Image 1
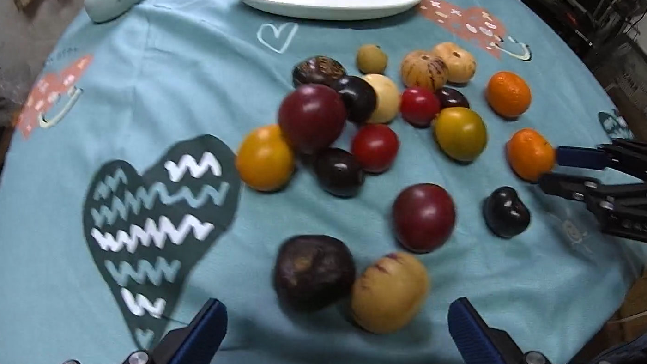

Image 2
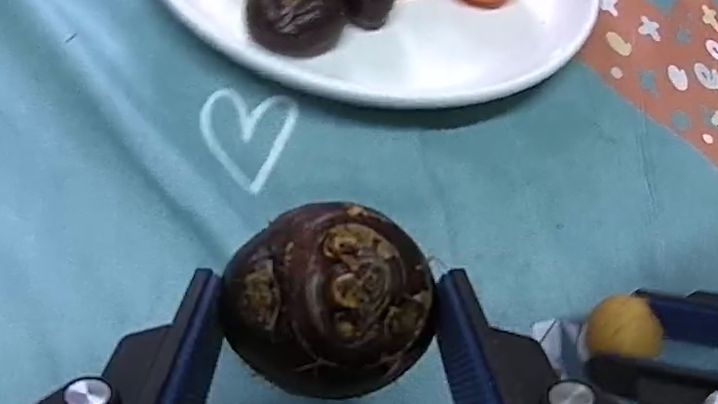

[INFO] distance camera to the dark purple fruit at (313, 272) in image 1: 5.6 inches
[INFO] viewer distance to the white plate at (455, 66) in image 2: 11.3 inches
